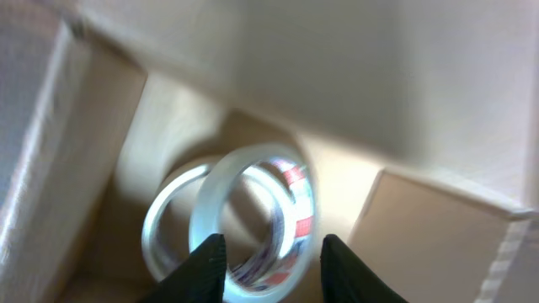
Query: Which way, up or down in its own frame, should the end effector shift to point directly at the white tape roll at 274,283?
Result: down
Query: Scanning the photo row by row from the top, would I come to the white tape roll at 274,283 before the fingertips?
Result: no
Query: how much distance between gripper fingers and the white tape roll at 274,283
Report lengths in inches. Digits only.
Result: 3.2
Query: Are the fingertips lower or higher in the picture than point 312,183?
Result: lower
